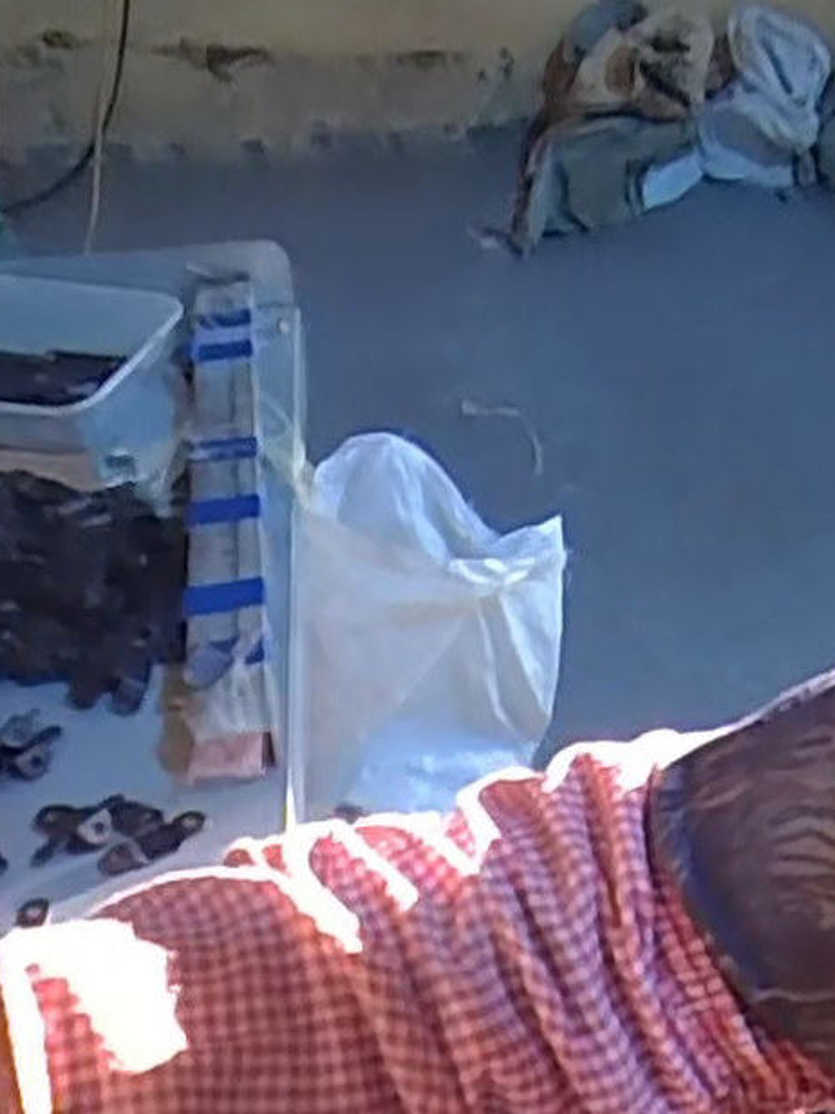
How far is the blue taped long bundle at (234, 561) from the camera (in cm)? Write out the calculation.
Edges: (215, 283), (231, 778)
True size: about 21.5 cm
Size in pixels = sqrt((231 - 215)^2 + (778 - 283)^2) = 495 px
Focal length: about 1350 px
Distance from the camera = focal length * true size / size in pixels = 1350 * 21.5 / 495 = 58.6 cm
